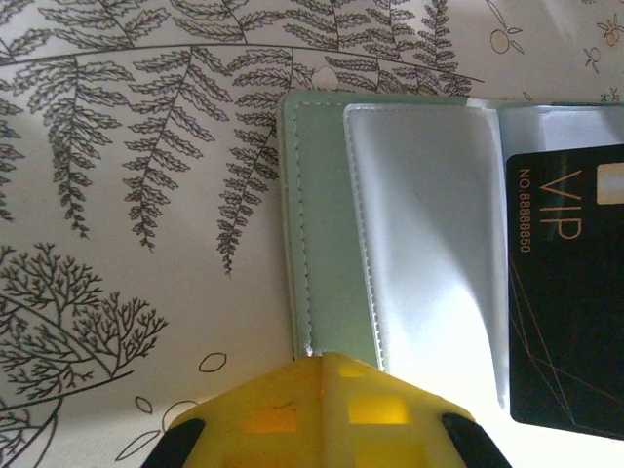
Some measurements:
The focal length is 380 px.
How far does the camera sit from the point at [303, 36]? (in inches)
It's about 4 inches away.

how far is it the point at [521, 143] to the point at [130, 175]
(in inches)
~4 inches

Which is closer to where the photo was taken from, the point at [563, 240] or the point at [130, 175]?
The point at [130, 175] is nearer the lens.

i need the depth for the point at [521, 143]
(in inches)
5 inches or so.

Now determine: the point at [244, 132] or the point at [195, 440], which is farther from the camera?
The point at [244, 132], I'd say.

Depth estimate for the point at [317, 271], please. (in inches)
Approximately 4 inches.

Taking depth into account, what's the distance between the point at [563, 240] and the point at [303, 36]? (in inches)
Around 4 inches, point to point.

